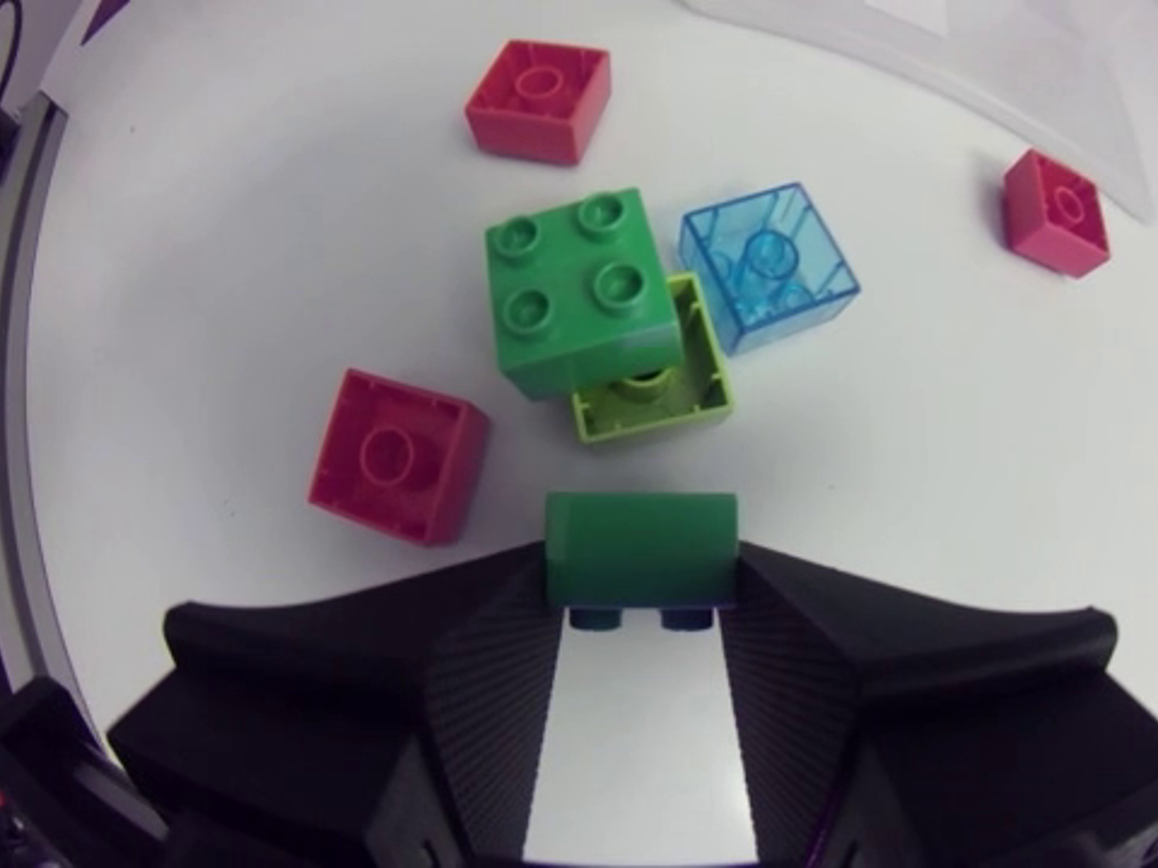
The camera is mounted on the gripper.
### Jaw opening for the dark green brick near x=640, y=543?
Approx. 2.1 centimeters

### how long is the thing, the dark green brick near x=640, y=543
Approx. 3.4 centimeters

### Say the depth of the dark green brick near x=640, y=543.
Approx. 9.5 centimeters

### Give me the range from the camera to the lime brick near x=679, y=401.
Approx. 11.5 centimeters

